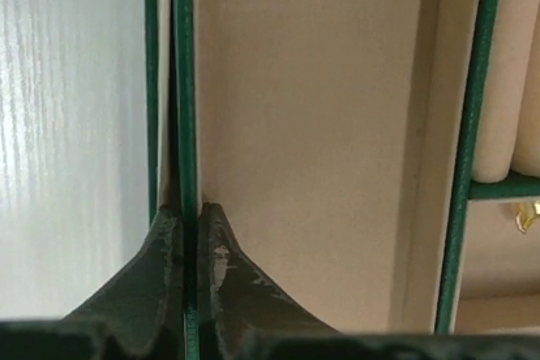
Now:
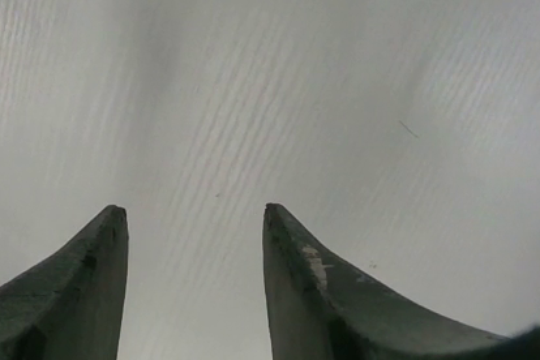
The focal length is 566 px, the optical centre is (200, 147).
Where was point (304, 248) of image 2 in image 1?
on the gripper
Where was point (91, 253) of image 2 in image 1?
on the gripper
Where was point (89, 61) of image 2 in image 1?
out of view
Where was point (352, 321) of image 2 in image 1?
on the gripper
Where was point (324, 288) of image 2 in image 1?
on the gripper
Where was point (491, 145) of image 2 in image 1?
out of view
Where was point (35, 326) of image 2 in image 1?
on the gripper
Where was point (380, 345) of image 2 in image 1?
on the gripper
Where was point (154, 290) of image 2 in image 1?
out of view
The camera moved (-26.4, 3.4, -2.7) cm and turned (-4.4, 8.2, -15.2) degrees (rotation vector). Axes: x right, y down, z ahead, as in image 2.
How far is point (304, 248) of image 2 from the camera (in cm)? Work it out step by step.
In image 1: it moves with the camera, so can't triangulate
Estimated depth ≈ 10.9 cm
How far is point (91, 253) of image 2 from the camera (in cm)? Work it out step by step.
In image 1: it moves with the camera, so can't triangulate
Estimated depth ≈ 10.6 cm
